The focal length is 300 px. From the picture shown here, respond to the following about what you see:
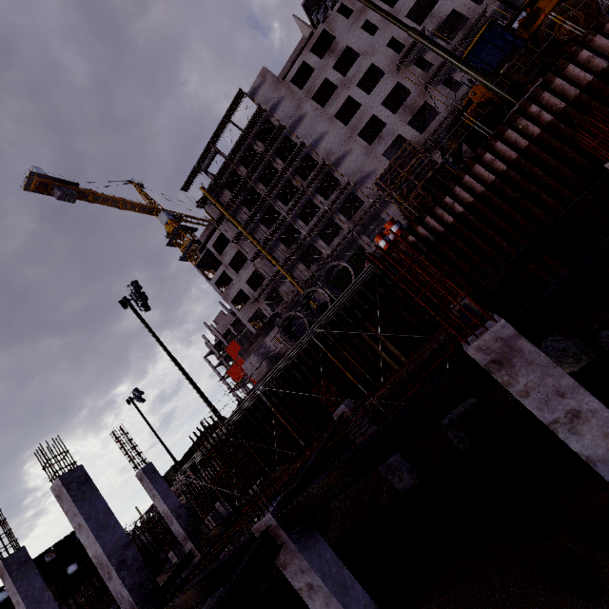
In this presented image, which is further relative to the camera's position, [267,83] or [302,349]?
[267,83]

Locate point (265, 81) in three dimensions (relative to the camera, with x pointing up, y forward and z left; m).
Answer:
(29.68, 40.50, 5.25)

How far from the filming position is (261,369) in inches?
810

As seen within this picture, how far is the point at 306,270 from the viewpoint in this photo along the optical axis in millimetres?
40500

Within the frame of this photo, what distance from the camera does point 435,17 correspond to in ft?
106

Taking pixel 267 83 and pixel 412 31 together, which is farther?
pixel 267 83

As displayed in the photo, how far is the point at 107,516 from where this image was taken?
8.02m

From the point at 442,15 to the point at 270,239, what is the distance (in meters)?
30.3

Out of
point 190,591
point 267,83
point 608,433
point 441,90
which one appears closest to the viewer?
point 608,433

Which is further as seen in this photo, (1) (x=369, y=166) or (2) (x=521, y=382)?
(1) (x=369, y=166)

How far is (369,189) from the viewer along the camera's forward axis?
36500 mm

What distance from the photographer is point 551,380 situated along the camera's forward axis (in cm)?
368

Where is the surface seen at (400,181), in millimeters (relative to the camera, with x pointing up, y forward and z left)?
(5593, 13820, -4340)

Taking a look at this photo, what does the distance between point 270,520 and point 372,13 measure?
4791 cm

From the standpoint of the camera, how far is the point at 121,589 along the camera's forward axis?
7.33 metres

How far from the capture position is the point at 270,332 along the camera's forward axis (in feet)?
65.0

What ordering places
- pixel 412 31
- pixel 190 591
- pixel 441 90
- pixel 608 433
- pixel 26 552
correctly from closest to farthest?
pixel 608 433, pixel 190 591, pixel 26 552, pixel 412 31, pixel 441 90

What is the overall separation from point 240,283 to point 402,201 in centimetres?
3436

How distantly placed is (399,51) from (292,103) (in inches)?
576

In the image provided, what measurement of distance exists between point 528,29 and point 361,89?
26296mm

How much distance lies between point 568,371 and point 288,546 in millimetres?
8749

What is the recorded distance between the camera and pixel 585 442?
11.8ft

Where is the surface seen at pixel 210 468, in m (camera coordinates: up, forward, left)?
(-15.69, 29.11, 8.96)
